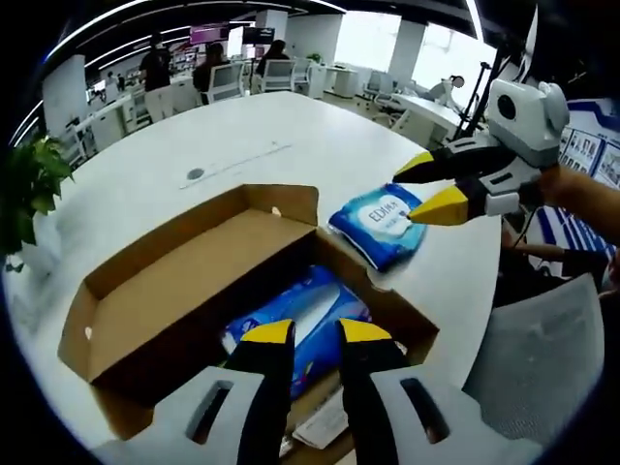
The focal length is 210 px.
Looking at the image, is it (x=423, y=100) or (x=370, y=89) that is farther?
(x=370, y=89)

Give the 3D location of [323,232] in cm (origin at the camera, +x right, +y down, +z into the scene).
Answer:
(0.6, 0.2, 19.2)

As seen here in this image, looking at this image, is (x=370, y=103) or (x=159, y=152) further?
(x=370, y=103)

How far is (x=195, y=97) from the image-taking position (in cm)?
196.5

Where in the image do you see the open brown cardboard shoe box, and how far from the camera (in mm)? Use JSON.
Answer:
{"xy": [184, 291], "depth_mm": 146}

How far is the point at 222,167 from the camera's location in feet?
1.281

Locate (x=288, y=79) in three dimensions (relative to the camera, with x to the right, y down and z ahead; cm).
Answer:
(-42.4, -224.4, 243.0)

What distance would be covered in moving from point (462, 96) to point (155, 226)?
5.071m

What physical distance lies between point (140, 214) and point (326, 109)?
760 millimetres

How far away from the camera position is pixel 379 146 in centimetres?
55.8

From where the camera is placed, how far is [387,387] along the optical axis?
1.97 inches

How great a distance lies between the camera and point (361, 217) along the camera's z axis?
0.953ft

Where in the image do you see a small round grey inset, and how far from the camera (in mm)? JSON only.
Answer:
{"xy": [196, 174], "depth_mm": 366}

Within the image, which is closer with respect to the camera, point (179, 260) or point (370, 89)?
point (179, 260)

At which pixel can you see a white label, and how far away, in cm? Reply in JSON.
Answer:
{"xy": [380, 225], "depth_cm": 28.3}

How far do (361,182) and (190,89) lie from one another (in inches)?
113.29

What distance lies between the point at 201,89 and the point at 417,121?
2862 mm

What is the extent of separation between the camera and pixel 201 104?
77.29 inches

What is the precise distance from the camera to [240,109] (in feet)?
2.163

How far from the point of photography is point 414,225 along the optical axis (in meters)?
0.301

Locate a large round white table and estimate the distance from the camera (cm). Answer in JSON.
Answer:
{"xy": [242, 136], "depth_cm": 49.8}
